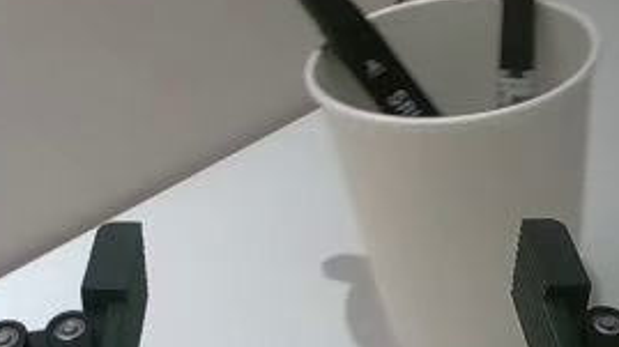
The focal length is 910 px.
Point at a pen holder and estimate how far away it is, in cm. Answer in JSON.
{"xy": [442, 187], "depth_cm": 25.4}
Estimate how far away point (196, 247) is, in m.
0.409
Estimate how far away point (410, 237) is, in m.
0.270
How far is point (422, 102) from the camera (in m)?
0.291
